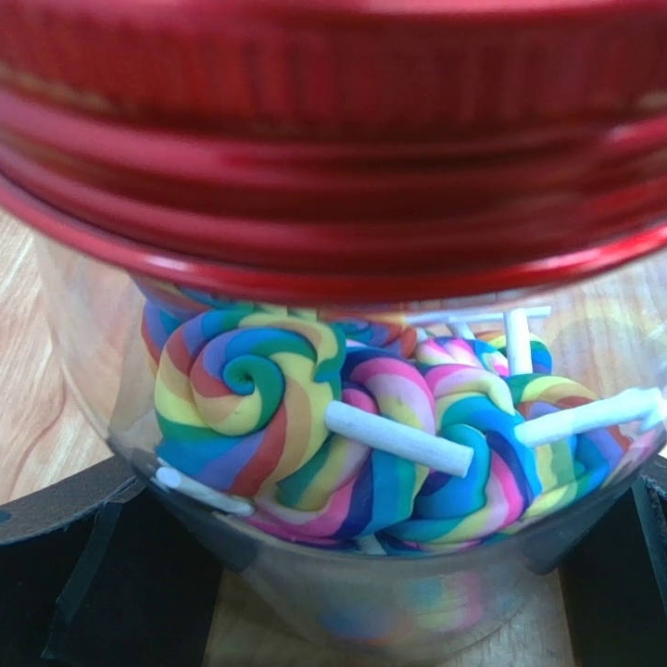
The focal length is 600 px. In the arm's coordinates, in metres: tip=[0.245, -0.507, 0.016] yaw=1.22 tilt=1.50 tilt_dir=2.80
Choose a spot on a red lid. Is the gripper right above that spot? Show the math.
Red lid: pixel (382, 125)
Where the gripper would land: (396, 426)
Gap right in the picture ≈ 0.002 m
Gap up in the picture ≈ -0.030 m (as if seen from straight overhead; perspective puts the point's pixel above the landing spot)
Picture right, in the arm's axes = (cos(yaw), sin(yaw)) = (cos(1.22), sin(1.22)) = (0.344, 0.939)
Picture up, in the arm's axes = (-sin(yaw), cos(yaw)) = (-0.939, 0.344)
Move = gap right * picture right + gap up * picture up = 0.002 * (0.344, 0.939) + (-0.030) * (-0.939, 0.344) = (0.029, -0.008) m
New position = tip + move = (0.245, -0.507) + (0.029, -0.008) = (0.274, -0.515) m
Length of the move = sqrt(0.029^2 + (-0.008)^2) = 0.030 m
Lined up (within 0.02 m)? 0.030 >= 0.02, so no
